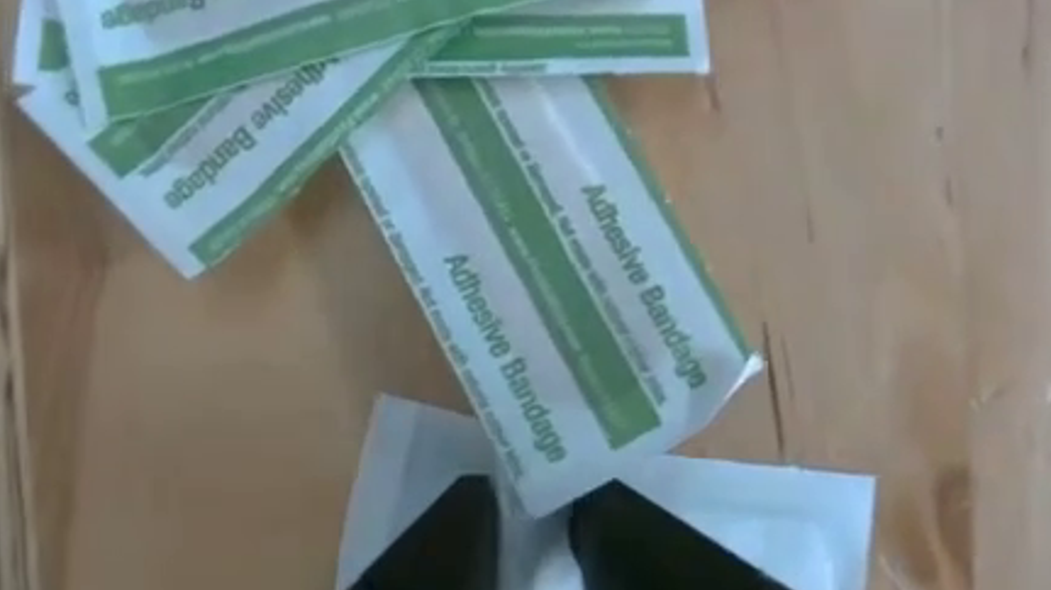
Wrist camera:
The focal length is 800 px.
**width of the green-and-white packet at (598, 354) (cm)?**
about 2.9 cm

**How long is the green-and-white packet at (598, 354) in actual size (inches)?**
about 1.9 in

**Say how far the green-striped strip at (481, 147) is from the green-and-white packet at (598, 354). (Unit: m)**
about 0.026 m

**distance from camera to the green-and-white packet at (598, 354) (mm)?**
about 88 mm

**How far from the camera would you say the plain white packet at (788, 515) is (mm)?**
about 93 mm

